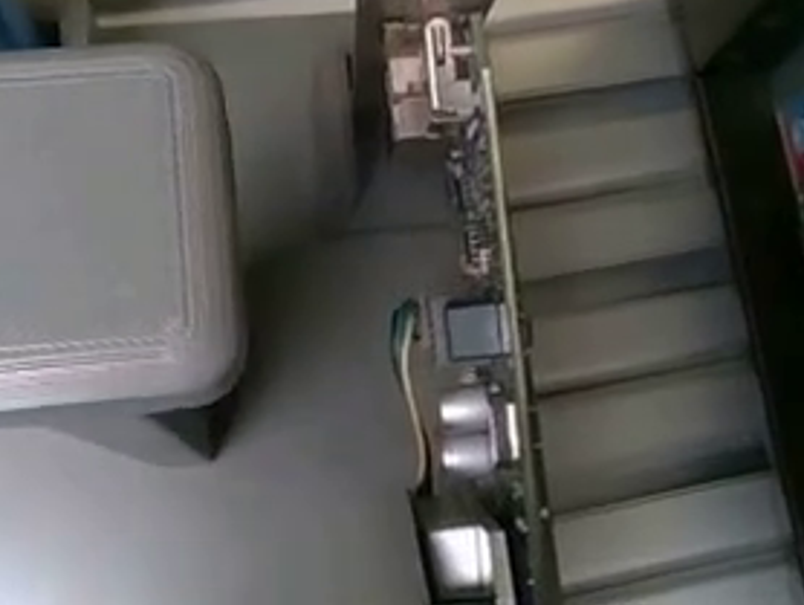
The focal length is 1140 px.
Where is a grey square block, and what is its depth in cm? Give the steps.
Position in the image: (47, 204)
Endpoints: (43, 52), (52, 405)
Size in pixels = sqrt((52 - 43)**2 + (405 - 52)**2) = 353 px
Real size ~ 2.7 cm
Depth = focal length * real size / size in pixels = 1140 * 2.7 / 353 = 8.7 cm
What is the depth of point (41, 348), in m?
0.08
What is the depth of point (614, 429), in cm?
23.1
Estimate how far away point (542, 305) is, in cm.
23.7
